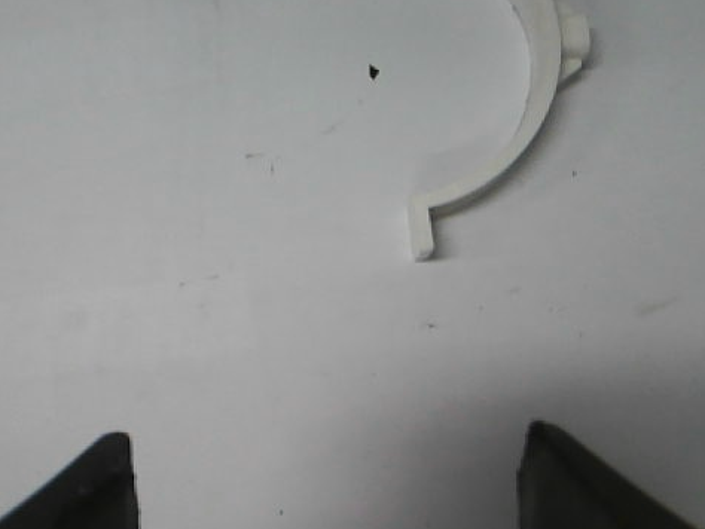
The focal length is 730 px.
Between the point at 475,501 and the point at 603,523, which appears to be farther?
the point at 475,501

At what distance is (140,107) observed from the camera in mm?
293

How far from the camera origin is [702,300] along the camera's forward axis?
10.96 inches

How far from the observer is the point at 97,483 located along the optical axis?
0.307 feet

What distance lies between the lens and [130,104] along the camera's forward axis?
11.54 inches

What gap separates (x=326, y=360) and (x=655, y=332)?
12.2cm

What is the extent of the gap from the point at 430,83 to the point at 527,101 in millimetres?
38

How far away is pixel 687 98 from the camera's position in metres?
0.294

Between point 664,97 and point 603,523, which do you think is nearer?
point 603,523

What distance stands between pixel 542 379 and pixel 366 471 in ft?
0.240

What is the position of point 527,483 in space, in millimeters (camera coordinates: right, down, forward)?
(27, 34, 113)

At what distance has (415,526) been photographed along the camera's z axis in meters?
0.264

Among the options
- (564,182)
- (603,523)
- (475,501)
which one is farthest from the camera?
(564,182)

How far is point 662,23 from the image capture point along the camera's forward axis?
0.300 metres

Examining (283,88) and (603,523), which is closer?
(603,523)

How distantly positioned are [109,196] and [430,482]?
164 millimetres

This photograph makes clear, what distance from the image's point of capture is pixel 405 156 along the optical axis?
0.289 meters

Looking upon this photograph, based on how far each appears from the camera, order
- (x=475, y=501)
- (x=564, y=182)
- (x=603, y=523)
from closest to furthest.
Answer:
(x=603, y=523) → (x=475, y=501) → (x=564, y=182)

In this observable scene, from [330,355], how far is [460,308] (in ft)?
0.171

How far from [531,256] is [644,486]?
0.092m

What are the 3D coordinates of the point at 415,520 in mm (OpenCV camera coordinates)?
(23, 93, 264)

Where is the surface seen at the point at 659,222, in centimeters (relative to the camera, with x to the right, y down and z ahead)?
(11.6, -1.6, 28.4)

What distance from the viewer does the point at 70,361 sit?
27.4 cm
